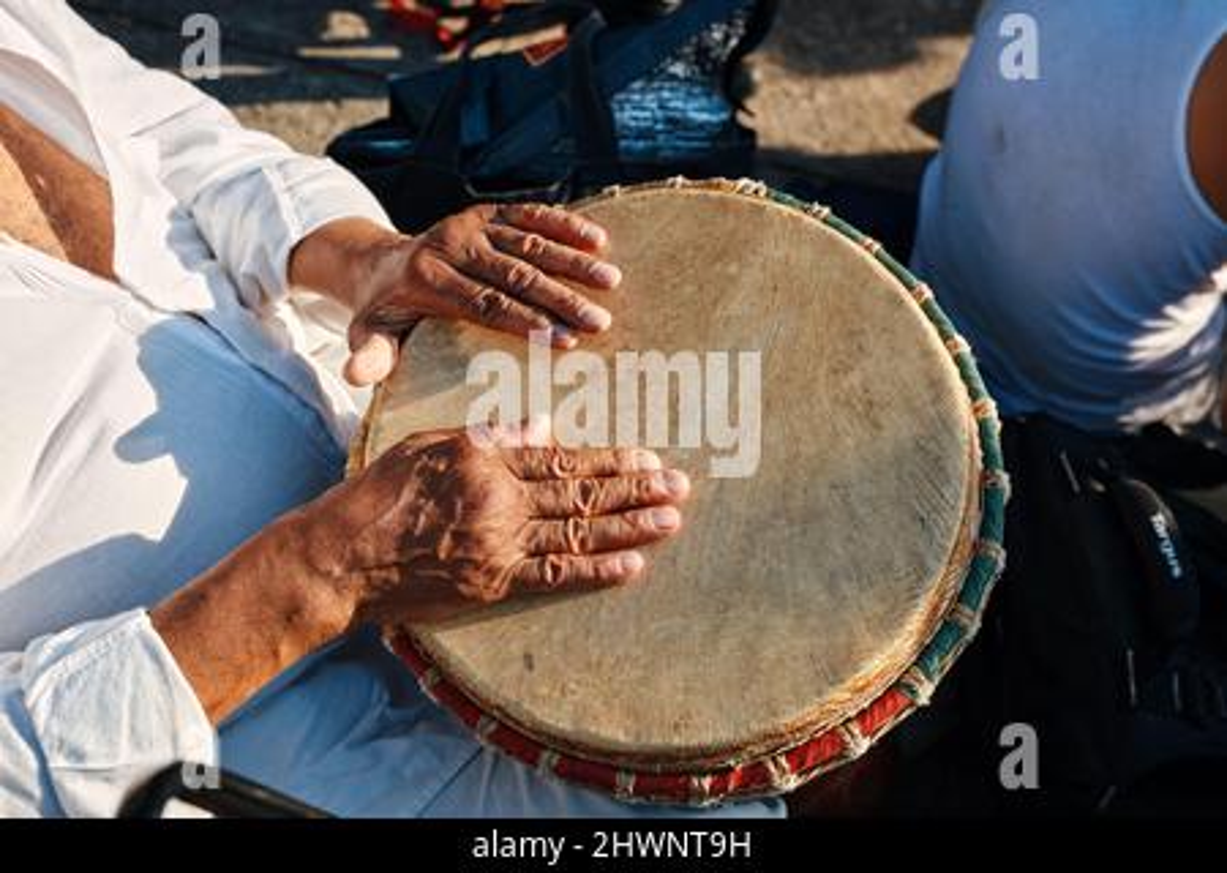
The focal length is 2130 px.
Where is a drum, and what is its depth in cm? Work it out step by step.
Location: (767, 508)
Opposite edges: (631, 797), (827, 214)
Span in the image = √((827 − 631)² + (797 − 214)²) = 615 px
Physical span ≈ 32.0 cm
Depth = focal length × physical span ÷ span in the image = 2130 × 32.0 ÷ 615 = 110.8 cm
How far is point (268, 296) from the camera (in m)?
1.300
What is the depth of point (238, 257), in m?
1.297
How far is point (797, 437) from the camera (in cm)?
112.7
